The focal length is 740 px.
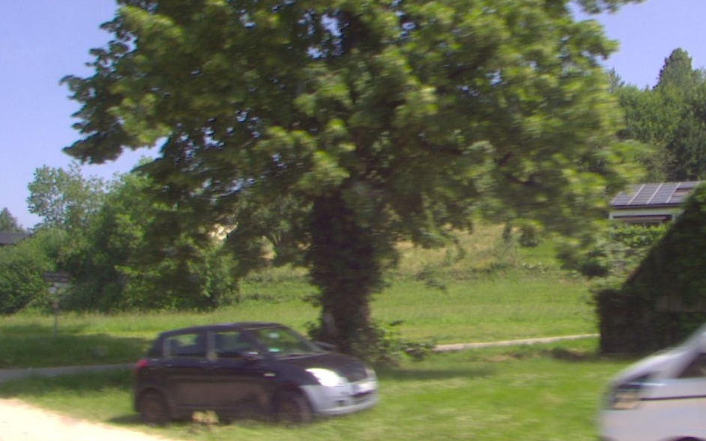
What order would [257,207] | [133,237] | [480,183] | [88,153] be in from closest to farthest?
[480,183] < [257,207] < [88,153] < [133,237]

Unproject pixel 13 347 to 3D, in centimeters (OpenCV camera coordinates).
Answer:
(-1062, 391, 2432)

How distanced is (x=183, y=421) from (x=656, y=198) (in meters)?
60.7

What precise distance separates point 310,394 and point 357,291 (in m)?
8.95

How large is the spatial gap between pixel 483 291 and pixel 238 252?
47.7 m

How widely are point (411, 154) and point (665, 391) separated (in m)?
13.4

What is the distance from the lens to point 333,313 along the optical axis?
1882 centimetres

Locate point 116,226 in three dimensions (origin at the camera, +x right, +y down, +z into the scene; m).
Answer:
(-23.31, 0.82, 77.18)

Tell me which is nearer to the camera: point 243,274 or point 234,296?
point 243,274

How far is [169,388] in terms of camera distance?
10.9 metres

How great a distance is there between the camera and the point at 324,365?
33.3ft

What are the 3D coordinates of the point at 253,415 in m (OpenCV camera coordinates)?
(-1.38, 2.63, 10.27)

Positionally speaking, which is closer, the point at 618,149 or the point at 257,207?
the point at 618,149

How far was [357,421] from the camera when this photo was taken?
9553 millimetres

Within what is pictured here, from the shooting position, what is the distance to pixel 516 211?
1355 cm

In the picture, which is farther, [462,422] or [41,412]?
[41,412]

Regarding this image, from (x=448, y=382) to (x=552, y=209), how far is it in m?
3.95

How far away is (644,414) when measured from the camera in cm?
558

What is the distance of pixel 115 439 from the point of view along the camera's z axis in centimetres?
990

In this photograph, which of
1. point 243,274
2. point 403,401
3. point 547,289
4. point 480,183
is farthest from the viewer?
point 547,289

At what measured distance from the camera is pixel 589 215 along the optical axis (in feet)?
44.4

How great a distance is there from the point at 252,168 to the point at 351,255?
14.1 ft

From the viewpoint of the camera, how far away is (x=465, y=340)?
96.1ft
